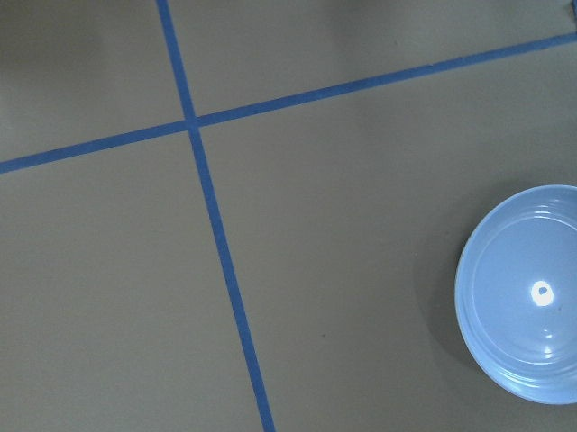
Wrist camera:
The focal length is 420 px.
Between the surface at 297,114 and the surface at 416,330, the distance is 9.1 in.
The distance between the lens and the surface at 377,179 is 15.6 in.
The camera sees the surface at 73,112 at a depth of 14.6 in.
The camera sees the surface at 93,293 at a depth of 14.3 in.
